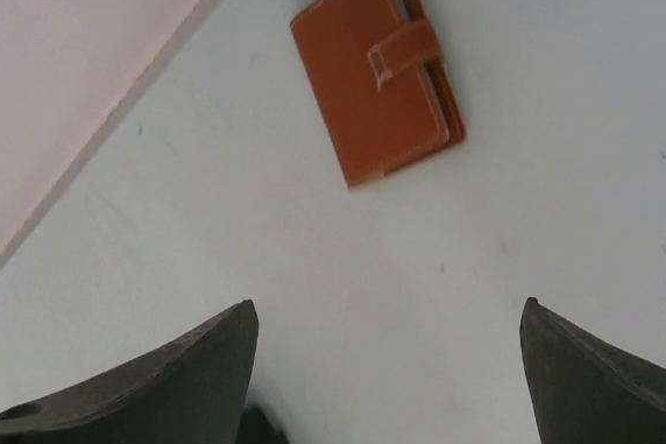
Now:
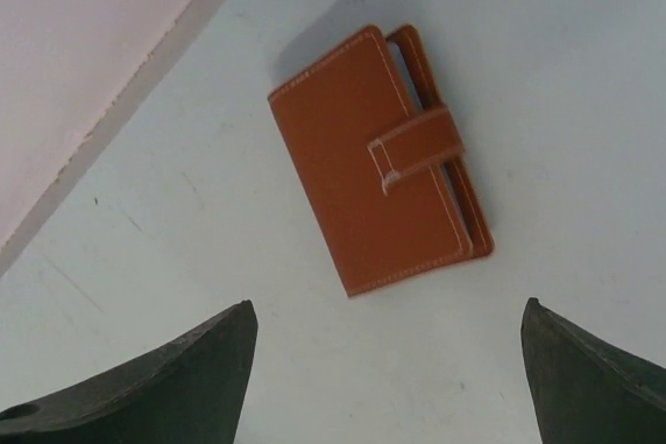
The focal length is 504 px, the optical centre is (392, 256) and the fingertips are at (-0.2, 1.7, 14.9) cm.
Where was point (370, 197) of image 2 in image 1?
[367, 94]
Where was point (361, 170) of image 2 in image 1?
[361, 73]
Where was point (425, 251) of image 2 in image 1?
[411, 135]
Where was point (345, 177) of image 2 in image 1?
[348, 80]
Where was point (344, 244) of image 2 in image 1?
[345, 138]
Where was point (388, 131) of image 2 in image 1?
[382, 38]
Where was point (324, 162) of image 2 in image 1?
[332, 70]
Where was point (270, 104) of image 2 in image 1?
[291, 29]
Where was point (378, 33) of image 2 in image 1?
out of view
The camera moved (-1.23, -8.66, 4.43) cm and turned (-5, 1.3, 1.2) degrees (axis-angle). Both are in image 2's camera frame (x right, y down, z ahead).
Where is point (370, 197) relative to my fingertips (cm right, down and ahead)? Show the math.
In image 1: (367, 94)
Lens distortion: small
Without the rotation = (367, 94) rotated by (5, -1.3, -1.2) degrees = (351, 44)
Shift in y = 44 - 197 = -153 px
Pixels from centre = 44 - 256 = -212 px
Depth = (focal length * move down - pixels from centre * move ahead) / shift = (504 * (-8.66) - (-212) * 4.43) / (-153) = (-4364.64 - (-939.16)) / (-153) = -3425.48 / (-153) = 22.4 cm
Right of the camera = (x - centre x) * depth / focal length = (370 - 392) * 22.4 / 504 = -1.0 cm
Down from the camera = (y - centre y) * depth / focal length = (197 - 256) * 22.4 / 504 = -2.6 cm
From the fingertips = (right, down, depth) - fingertips = (-1.0, -2.6, 22.4) - (-0.2, 1.7, 14.9) = (-0.8, -4.3, 7.5) cm
If I closed now, would that point be between the fingertips? no
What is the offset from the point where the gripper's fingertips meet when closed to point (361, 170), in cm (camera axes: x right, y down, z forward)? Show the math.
In image 1: (361, 73)
Lens distortion: small
Without the rotation = (361, 73) rotated by (5, -1.3, -1.2) degrees = (344, 22)
Shift in y = 22 - 170 = -148 px
Pixels from centre = 22 - 256 = -234 px
Depth = (focal length * move down - pixels from centre * move ahead) / shift = (504 * (-8.66) - (-234) * 4.43) / (-148) = (-4364.64 - (-1036.62)) / (-148) = -3328.02 / (-148) = 22.5 cm
Right of the camera = (x - centre x) * depth / focal length = (361 - 392) * 22.5 / 504 = -1.4 cm
Down from the camera = (y - centre y) * depth / focal length = (170 - 256) * 22.5 / 504 = -3.8 cm
From the fingertips = (right, down, depth) - fingertips = (-1.4, -3.8, 22.5) - (-0.2, 1.7, 14.9) = (-1.2, -5.5, 7.6) cm
If I closed now, would that point be between the fingertips? no
